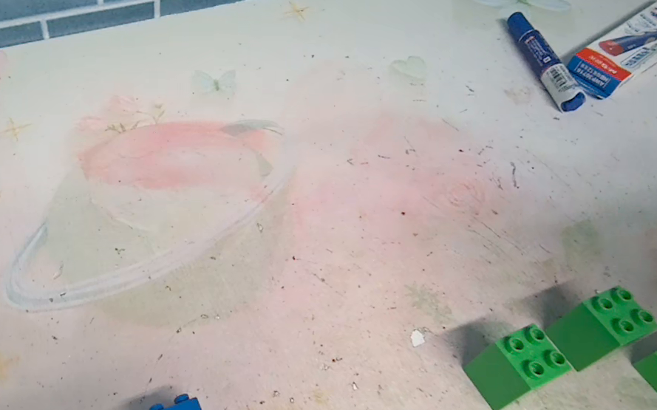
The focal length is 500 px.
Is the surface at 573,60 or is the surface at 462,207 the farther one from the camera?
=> surface at 573,60
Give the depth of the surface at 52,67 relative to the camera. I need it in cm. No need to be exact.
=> 44
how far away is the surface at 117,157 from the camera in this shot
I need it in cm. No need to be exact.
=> 40
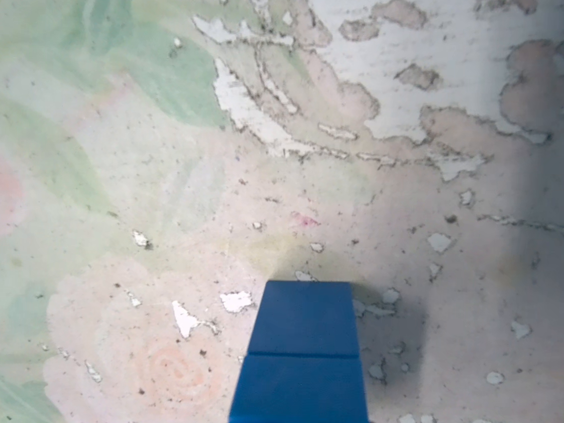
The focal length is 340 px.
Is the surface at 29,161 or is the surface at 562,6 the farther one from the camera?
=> surface at 29,161
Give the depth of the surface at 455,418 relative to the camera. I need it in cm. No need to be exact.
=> 14
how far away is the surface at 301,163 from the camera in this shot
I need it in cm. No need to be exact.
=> 11
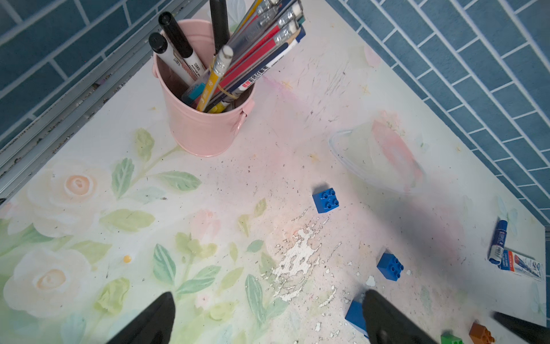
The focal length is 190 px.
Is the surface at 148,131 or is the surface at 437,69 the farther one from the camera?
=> surface at 437,69
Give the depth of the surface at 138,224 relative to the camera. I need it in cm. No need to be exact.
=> 24
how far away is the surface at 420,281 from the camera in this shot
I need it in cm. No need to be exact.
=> 38
